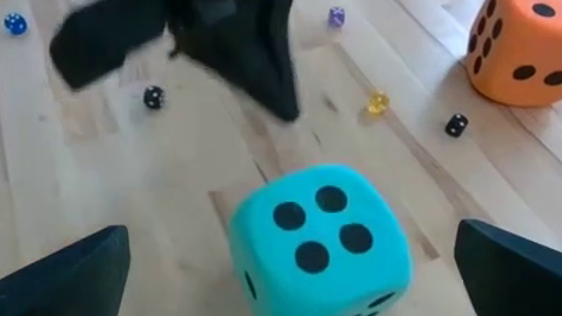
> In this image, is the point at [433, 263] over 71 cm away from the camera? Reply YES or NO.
NO
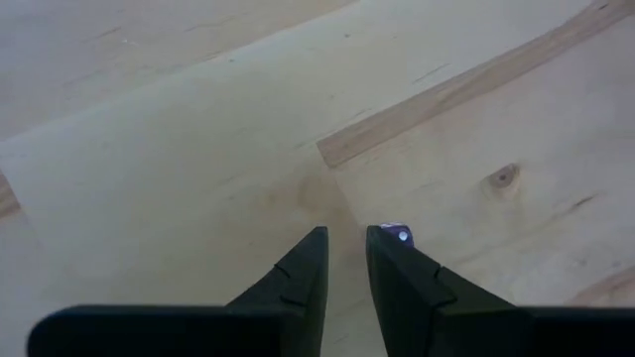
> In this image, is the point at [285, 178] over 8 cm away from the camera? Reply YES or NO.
YES
